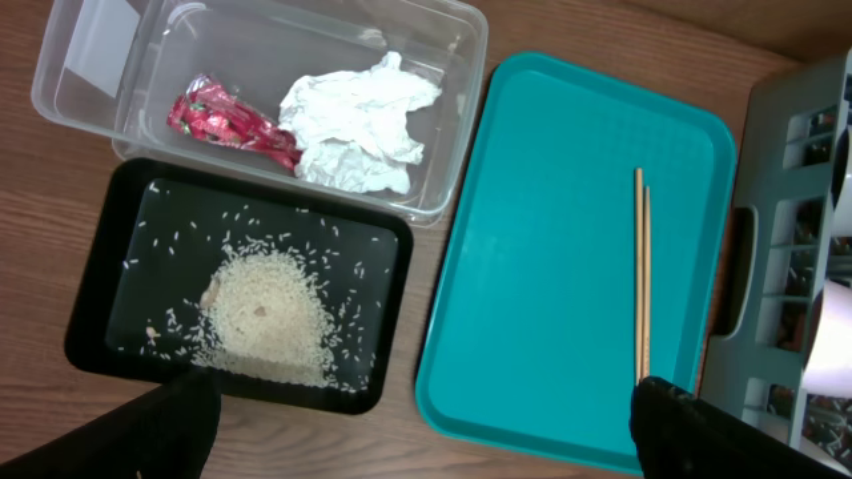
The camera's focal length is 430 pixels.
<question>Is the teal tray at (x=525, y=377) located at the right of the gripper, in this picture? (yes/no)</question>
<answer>yes</answer>
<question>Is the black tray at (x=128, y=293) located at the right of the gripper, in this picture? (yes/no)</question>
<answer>no</answer>
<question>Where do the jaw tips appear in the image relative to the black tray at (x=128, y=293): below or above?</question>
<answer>below</answer>
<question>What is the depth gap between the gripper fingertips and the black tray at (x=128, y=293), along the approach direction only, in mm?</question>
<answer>266 mm</answer>
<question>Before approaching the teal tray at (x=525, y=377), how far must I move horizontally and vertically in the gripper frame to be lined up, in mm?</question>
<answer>right by 104 mm / down by 259 mm</answer>
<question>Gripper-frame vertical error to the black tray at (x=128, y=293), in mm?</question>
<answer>down by 147 mm</answer>
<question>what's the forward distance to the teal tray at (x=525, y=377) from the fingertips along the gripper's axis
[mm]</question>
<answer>277 mm</answer>
